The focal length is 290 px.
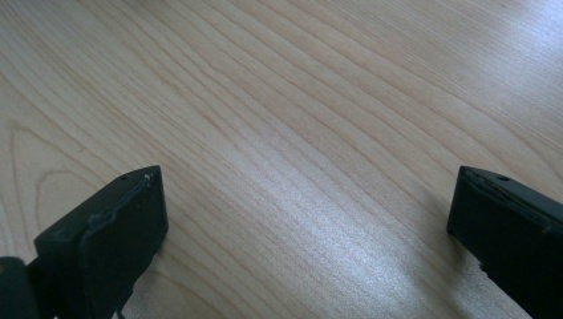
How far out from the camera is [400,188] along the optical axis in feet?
0.338

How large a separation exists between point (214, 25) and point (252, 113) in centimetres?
5.7

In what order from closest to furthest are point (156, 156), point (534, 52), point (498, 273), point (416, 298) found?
point (498, 273) < point (416, 298) < point (156, 156) < point (534, 52)

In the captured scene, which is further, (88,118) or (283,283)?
(88,118)

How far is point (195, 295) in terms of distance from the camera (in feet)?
0.289

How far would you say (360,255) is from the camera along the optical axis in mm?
93

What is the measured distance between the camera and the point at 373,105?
0.119 m

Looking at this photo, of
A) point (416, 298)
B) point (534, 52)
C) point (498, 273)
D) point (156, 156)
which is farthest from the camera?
point (534, 52)

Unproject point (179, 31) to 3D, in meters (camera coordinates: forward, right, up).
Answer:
(0.140, -0.049, 0.062)

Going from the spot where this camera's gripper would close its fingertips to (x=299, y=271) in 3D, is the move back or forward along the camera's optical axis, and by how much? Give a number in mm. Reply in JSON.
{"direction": "back", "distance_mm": 21}

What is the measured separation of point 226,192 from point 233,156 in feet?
0.047

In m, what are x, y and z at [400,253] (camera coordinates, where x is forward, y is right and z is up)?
(0.093, 0.039, -0.030)

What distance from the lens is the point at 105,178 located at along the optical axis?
106 mm

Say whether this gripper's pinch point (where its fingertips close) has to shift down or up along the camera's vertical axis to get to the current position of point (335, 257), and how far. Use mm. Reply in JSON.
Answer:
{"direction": "down", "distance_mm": 25}

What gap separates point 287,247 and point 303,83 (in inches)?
2.73

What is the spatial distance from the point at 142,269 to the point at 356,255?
63 millimetres

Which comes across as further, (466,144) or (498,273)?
(466,144)

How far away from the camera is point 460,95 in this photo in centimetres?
12.1

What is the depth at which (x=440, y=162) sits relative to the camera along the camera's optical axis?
0.107 metres

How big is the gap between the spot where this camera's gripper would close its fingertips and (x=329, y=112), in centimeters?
2.8

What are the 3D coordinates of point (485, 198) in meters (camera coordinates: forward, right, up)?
(0.067, 0.048, -0.009)

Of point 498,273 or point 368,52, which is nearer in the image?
point 498,273

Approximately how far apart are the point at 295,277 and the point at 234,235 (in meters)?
0.024

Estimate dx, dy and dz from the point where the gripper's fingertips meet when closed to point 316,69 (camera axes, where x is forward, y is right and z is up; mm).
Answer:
(16, 7, 46)

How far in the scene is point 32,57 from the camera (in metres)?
0.133

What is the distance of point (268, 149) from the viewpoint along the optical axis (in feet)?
0.362

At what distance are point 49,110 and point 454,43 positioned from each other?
182 mm
